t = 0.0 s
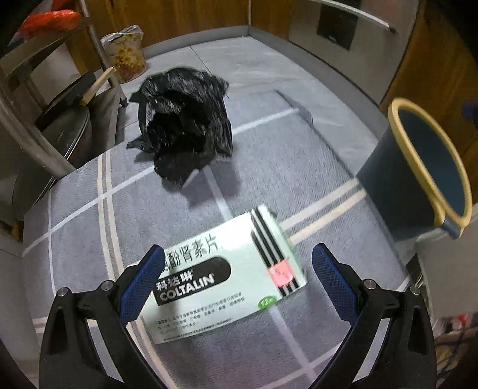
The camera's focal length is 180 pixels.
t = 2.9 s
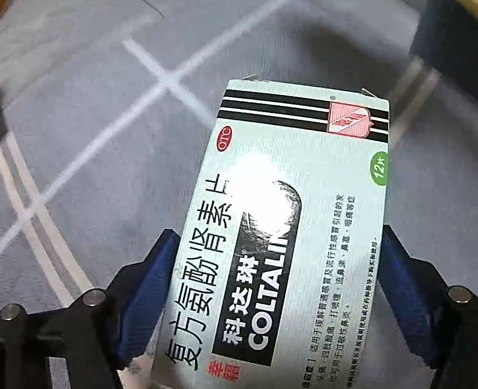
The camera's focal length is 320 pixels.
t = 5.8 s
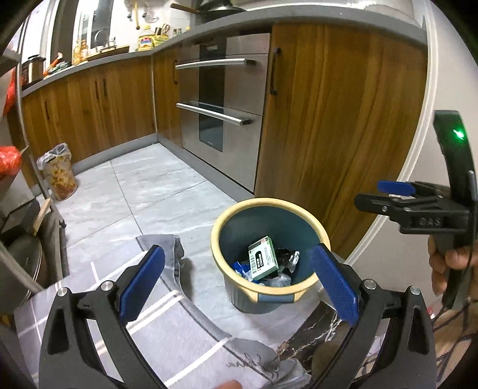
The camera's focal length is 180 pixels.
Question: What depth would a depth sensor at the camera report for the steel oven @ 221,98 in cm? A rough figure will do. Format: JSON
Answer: {"estimate_cm": 66}

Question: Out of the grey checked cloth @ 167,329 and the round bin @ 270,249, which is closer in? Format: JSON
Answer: {"estimate": "grey checked cloth"}

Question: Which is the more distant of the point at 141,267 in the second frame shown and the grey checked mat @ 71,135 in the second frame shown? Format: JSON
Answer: {"estimate": "grey checked mat @ 71,135 in the second frame shown"}

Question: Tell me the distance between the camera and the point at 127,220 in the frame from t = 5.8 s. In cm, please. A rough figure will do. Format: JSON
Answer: {"estimate_cm": 73}

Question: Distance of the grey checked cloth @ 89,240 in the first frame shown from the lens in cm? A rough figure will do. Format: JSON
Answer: {"estimate_cm": 15}

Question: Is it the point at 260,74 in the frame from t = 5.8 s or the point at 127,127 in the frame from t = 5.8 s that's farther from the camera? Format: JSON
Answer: {"estimate": "point at 127,127 in the frame from t = 5.8 s"}

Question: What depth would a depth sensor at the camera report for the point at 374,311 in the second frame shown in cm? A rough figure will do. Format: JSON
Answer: {"estimate_cm": 14}

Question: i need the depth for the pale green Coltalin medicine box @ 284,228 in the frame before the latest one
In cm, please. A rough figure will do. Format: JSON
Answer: {"estimate_cm": 10}

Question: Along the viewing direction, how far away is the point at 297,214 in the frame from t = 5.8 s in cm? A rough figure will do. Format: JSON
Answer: {"estimate_cm": 45}

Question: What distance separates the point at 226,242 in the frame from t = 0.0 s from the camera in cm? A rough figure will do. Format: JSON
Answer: {"estimate_cm": 13}

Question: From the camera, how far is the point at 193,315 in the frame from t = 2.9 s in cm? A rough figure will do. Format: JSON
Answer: {"estimate_cm": 10}

